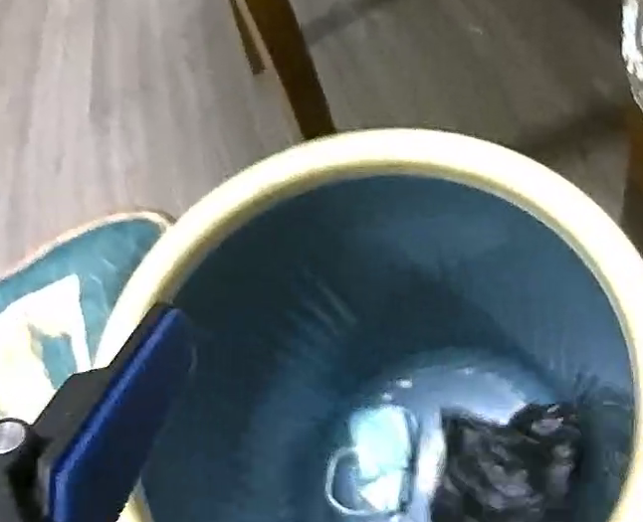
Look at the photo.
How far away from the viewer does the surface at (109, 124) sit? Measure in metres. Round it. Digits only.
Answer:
0.81
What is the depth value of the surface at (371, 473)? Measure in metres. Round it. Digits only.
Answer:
0.46
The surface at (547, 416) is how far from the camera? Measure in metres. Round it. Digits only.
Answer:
0.40
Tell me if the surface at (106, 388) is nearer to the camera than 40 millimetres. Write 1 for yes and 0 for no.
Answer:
0
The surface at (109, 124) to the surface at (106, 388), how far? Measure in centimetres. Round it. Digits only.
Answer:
79
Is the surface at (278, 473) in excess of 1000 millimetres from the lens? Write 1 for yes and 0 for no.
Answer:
0
